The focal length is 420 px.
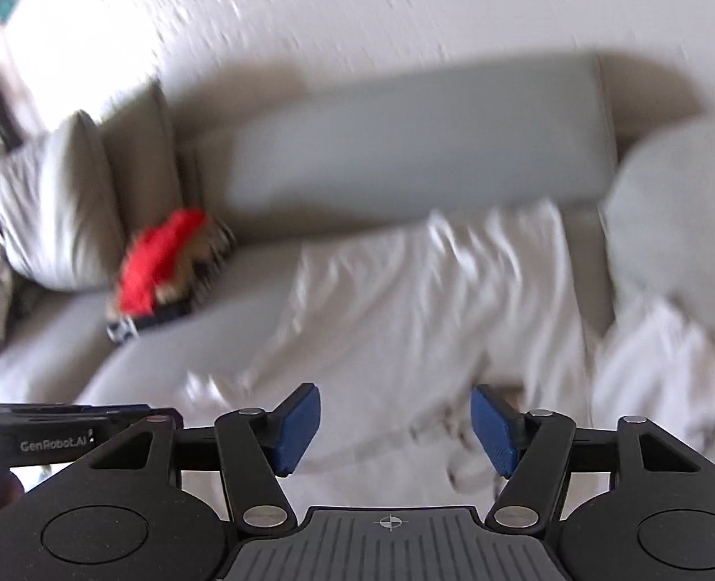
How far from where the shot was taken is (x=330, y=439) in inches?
15.45

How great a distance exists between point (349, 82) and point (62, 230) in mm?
815

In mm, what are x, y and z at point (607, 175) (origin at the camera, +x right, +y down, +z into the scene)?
(378, -179, 553)

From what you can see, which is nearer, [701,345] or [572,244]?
[701,345]

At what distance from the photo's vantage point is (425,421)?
37.3 centimetres

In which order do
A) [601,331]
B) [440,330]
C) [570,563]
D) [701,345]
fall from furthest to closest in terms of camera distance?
[440,330], [601,331], [701,345], [570,563]

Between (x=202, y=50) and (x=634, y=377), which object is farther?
(x=202, y=50)

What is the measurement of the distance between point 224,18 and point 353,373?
2.754 ft

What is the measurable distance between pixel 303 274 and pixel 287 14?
0.551 m

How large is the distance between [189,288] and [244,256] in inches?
5.15

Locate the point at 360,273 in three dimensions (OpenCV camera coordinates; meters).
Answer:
(0.004, -0.024, 0.628)

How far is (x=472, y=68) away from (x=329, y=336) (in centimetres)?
47.1

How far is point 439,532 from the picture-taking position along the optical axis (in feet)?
0.179

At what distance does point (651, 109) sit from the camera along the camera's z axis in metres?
0.565

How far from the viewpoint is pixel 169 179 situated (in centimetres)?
94.6

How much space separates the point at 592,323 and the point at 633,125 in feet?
1.482

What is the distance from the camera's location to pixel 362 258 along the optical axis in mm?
657

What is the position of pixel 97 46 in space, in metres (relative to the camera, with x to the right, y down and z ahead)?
(-0.805, -0.738, 0.953)

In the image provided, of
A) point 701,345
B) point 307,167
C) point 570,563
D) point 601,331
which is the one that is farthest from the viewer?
point 307,167

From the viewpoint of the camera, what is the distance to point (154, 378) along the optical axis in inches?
23.63

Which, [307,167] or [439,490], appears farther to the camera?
[307,167]

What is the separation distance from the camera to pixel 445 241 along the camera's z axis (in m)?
0.614

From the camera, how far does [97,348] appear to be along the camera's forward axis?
776mm
